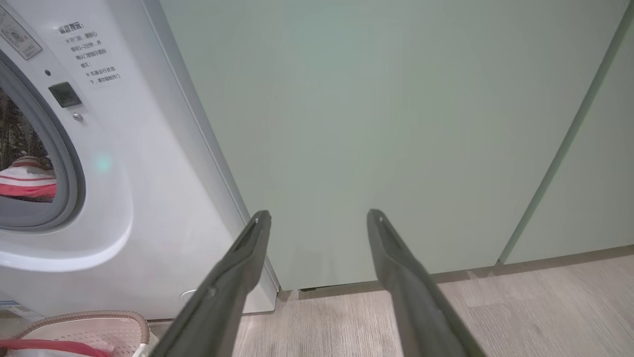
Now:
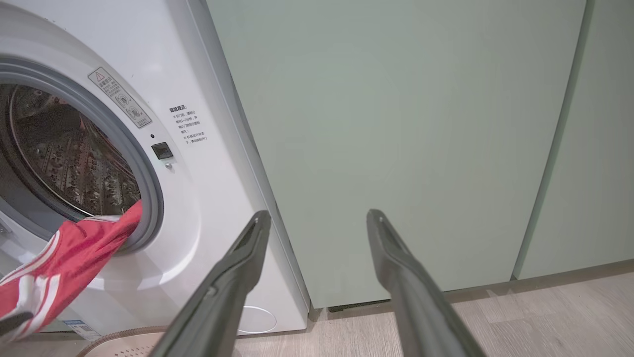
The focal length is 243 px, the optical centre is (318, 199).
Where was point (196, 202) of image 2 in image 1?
[122, 168]
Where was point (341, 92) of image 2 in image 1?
[318, 15]
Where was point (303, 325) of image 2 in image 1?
[272, 307]
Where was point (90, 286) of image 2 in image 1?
[16, 267]
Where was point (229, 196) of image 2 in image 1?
[164, 161]
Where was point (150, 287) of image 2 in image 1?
[84, 269]
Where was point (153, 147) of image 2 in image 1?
[52, 89]
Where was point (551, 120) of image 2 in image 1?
[582, 84]
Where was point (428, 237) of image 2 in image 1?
[416, 219]
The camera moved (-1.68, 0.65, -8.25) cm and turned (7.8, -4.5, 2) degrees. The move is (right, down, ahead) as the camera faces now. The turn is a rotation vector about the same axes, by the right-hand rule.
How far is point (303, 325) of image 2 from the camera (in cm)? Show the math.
Same point in image 1: (272, 307)
Lens distortion: small
Without the rotation = (272, 307) rotated by (-7.8, 4.5, -2) degrees = (293, 349)
Shift in y = 349 - 325 = 24 px
Pixels from centre = 349 - 199 = 150 px
Depth = (focal length * move down - pixels from centre * move ahead) / shift = (243 * 0.65 - 150 * (-8.25)) / 24 = (157.95 - (-1237.5)) / 24 = 1395.45 / 24 = 58.1 cm
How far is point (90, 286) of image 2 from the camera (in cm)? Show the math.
Same point in image 1: (16, 267)
Lens distortion: too large to triangulate
Depth ~ 49.6 cm
